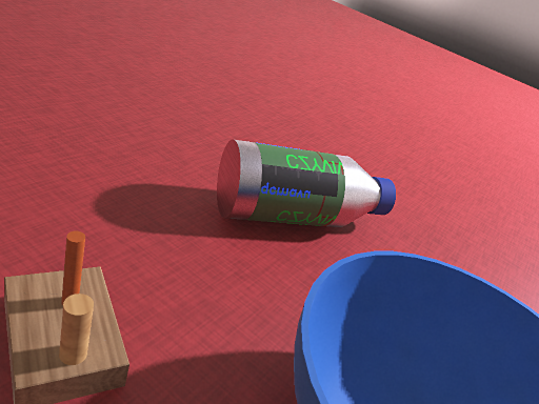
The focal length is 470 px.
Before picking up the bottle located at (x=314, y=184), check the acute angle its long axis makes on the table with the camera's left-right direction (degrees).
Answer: 15
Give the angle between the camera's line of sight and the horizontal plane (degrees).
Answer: 32
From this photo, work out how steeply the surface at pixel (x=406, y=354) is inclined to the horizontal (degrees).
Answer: 40
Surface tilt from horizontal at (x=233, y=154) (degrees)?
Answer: 90
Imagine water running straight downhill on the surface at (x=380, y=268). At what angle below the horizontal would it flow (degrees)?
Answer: 84
